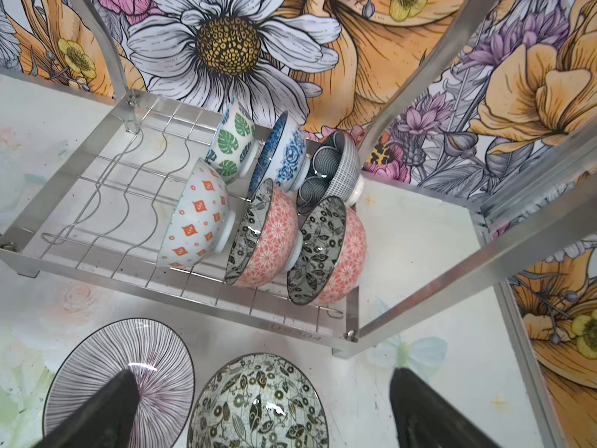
The camera sees the surface at (6,66) at a depth of 18 in.
As for the surface at (134,302) and the surface at (432,175), the farther away is the surface at (432,175).
The distance separating the surface at (59,351) and the surface at (134,302) is roughly 3 in.
The depth of the surface at (198,80) minus the depth of the surface at (54,363) comes out to 9 in.
From the lens, the surface at (434,77) is about 11 in away.
